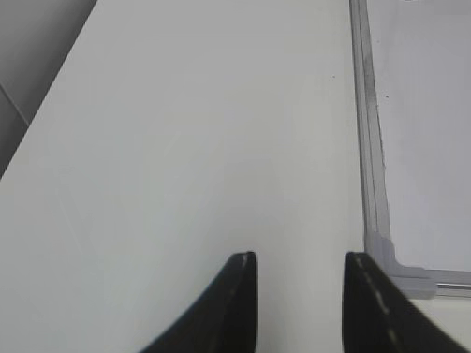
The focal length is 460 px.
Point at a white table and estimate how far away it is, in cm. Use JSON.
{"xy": [190, 124], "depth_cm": 45.6}
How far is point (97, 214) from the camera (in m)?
0.391
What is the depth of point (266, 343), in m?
0.328
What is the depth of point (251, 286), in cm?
11.1
